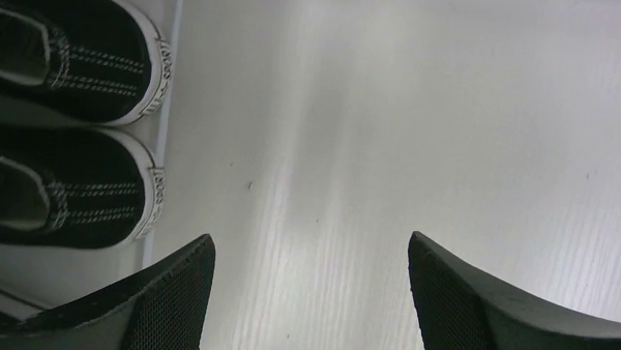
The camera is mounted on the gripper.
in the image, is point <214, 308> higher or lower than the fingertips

lower

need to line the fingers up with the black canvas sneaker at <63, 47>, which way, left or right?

left

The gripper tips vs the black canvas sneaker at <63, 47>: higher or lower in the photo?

lower

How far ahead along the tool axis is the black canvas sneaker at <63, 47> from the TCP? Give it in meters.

0.056m

